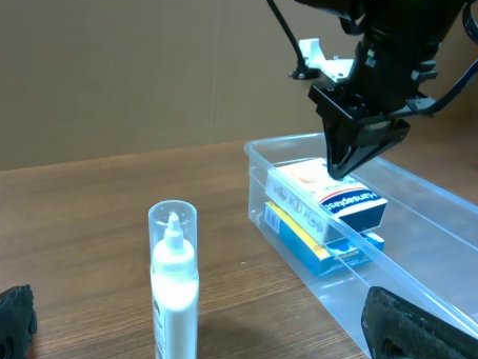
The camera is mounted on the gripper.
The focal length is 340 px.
Q1. Please say distance from gripper finger tip until the blue box near (x=316, y=256). Answer in cm.
A1. 25 centimetres

Q2. Please say distance from gripper finger tip until the container near (x=456, y=261). Answer in cm.
A2. 32 centimetres

Q3. Please say distance from gripper finger tip until the small bottle near (x=165, y=248). Answer in cm.
A3. 10 centimetres

